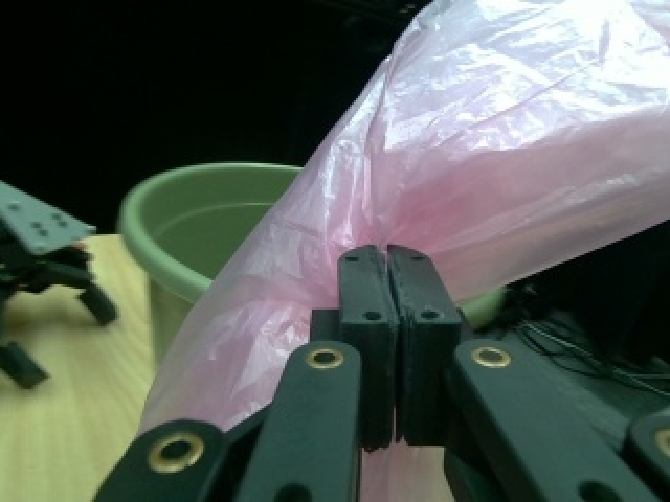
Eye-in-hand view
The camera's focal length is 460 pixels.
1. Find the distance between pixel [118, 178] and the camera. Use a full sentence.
The range from the camera to pixel [118, 178] is 100.8 centimetres.
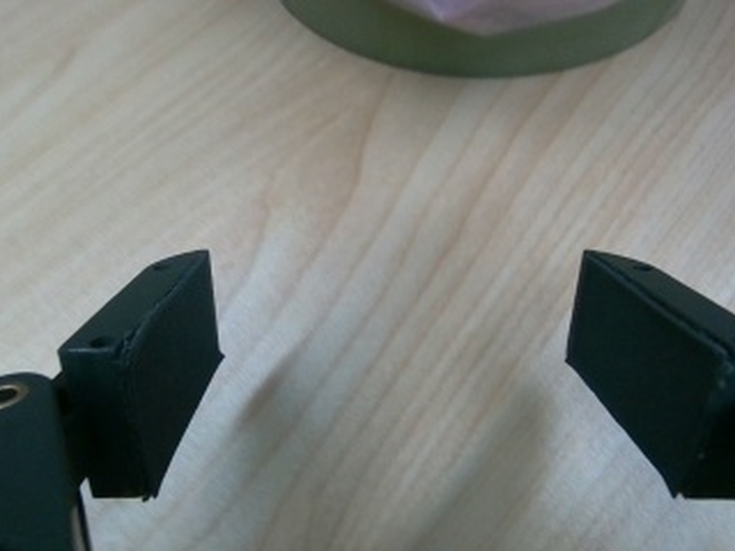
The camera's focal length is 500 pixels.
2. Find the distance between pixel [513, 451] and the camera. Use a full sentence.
The range from the camera to pixel [513, 451] is 10.9 centimetres.
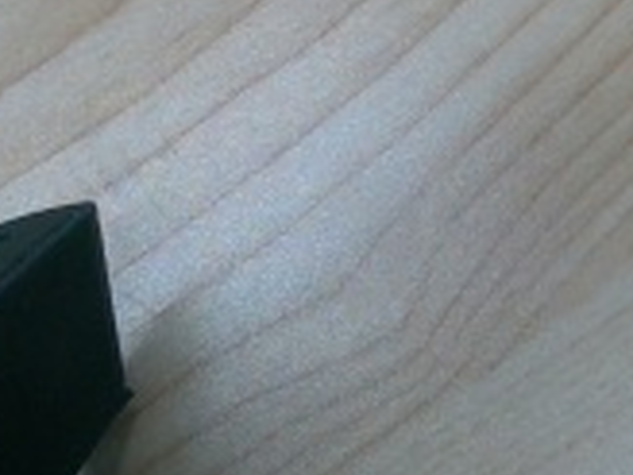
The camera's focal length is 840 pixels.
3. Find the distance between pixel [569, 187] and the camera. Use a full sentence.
The range from the camera to pixel [569, 187] is 10.4 centimetres.
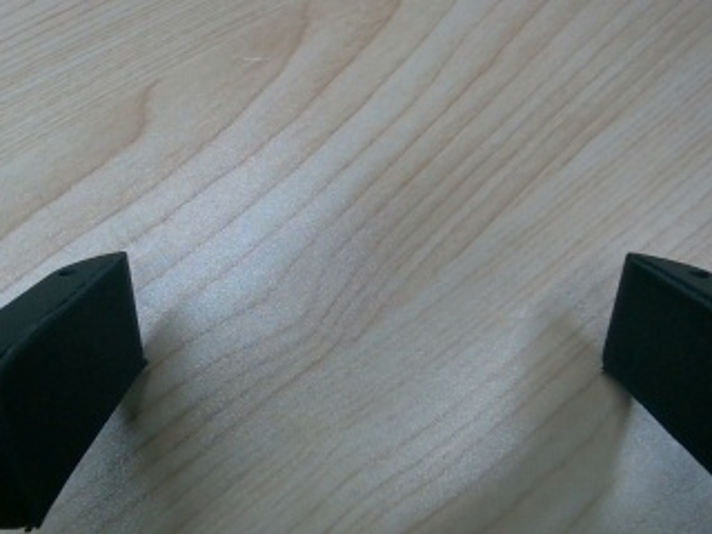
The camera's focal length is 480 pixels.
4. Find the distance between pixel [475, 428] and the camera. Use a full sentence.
The range from the camera to pixel [475, 428] is 9.3 centimetres.
